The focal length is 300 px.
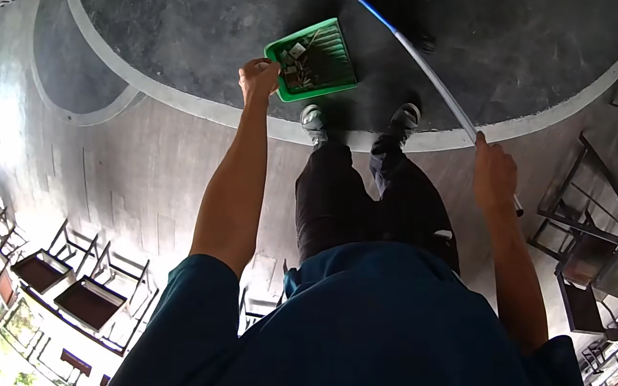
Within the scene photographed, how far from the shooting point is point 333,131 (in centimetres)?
123.7

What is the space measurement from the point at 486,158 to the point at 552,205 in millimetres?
1758

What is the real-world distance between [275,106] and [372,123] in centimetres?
42.4

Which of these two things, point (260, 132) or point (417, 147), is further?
point (417, 147)

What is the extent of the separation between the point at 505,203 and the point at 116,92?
1885 mm

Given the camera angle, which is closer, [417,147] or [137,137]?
[417,147]

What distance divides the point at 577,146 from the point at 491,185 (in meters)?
1.755

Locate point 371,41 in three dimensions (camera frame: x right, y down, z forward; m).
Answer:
(0.242, -0.627, 1.085)

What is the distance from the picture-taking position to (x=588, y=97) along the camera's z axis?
3.319 feet

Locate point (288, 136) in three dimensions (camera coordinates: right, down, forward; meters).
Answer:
(-0.090, -0.242, 1.259)

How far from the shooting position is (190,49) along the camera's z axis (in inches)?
45.39

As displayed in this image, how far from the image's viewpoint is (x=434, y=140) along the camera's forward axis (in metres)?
1.208

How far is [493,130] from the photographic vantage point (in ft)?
3.720

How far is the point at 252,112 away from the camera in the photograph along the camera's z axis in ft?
1.369

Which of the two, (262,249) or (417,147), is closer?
(417,147)

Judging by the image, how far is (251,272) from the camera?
2121 mm

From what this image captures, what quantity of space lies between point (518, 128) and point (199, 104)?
1490 mm

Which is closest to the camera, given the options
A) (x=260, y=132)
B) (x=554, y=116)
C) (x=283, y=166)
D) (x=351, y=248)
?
(x=260, y=132)

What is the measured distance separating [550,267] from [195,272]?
290.5 cm

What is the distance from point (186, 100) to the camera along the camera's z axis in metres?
1.253

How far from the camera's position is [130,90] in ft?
4.774

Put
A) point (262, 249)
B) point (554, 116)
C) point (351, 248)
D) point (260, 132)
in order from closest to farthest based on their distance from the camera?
point (260, 132)
point (351, 248)
point (554, 116)
point (262, 249)

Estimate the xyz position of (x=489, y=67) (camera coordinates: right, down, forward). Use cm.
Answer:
(76.0, -55.4, 102.1)
